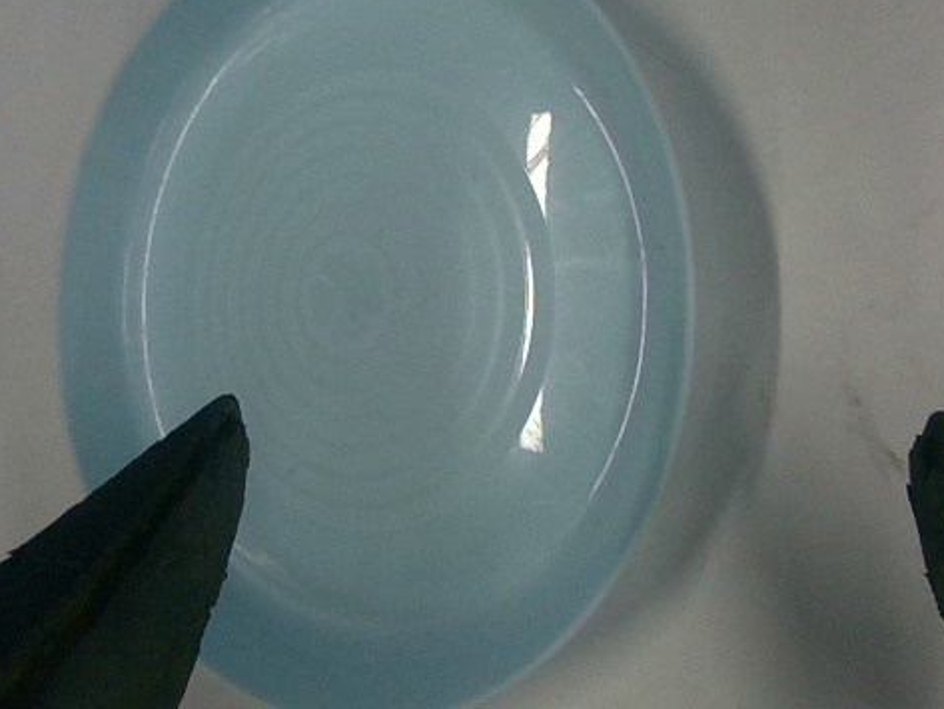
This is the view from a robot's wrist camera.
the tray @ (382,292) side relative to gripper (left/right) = left
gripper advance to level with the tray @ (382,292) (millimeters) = 82
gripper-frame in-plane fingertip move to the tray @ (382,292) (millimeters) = 39 left; 33 down
